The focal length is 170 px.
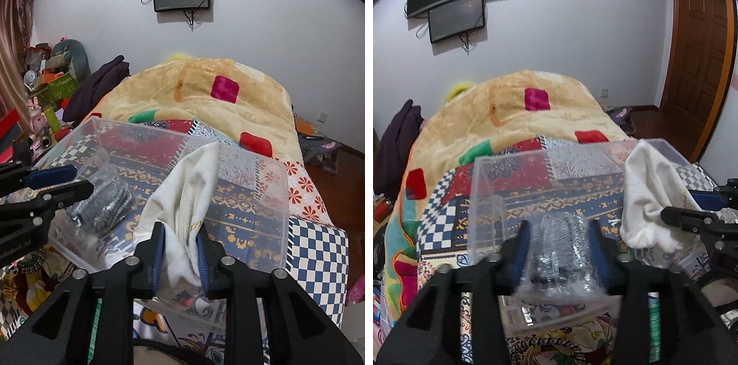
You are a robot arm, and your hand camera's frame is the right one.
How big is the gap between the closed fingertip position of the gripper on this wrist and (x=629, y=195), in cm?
7.6

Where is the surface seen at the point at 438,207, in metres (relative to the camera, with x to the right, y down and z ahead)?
(-0.194, 0.042, 0.238)

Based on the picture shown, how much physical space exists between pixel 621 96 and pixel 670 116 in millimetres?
697

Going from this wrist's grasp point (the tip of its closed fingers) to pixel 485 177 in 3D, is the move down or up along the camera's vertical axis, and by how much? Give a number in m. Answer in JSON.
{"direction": "up", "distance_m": 0.039}

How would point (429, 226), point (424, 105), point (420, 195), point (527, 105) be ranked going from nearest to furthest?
point (429, 226) → point (420, 195) → point (527, 105) → point (424, 105)

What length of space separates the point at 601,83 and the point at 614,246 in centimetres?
170.4

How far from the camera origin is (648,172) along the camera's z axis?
0.153 m

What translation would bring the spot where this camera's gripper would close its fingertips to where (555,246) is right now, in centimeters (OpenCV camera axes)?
(-0.4, 2.5, 2.1)

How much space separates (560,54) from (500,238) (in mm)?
1434

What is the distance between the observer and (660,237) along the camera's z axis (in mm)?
136

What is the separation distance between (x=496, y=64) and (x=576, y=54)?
0.653 meters

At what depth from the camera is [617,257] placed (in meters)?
0.078

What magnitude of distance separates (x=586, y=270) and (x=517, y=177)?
0.126 meters

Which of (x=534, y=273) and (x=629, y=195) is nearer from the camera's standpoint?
(x=534, y=273)

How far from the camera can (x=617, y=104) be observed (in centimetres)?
165.2

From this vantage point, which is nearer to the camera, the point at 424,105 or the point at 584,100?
the point at 584,100

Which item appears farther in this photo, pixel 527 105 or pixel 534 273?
pixel 527 105

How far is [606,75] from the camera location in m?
1.371

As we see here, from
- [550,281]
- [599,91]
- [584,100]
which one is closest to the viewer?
[550,281]

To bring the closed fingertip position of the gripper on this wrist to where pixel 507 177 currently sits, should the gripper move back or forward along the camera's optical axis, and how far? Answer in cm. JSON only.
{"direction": "forward", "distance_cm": 6.3}

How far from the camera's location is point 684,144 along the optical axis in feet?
4.500

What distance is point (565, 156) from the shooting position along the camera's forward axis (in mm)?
195

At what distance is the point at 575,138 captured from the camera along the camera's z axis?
1.474ft

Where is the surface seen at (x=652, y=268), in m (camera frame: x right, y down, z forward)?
(0.048, 0.043, 0.068)

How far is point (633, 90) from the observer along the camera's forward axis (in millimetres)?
1577

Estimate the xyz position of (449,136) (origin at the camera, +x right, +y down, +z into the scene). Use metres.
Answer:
(-0.336, -0.146, 0.459)

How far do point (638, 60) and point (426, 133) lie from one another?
75.53 inches
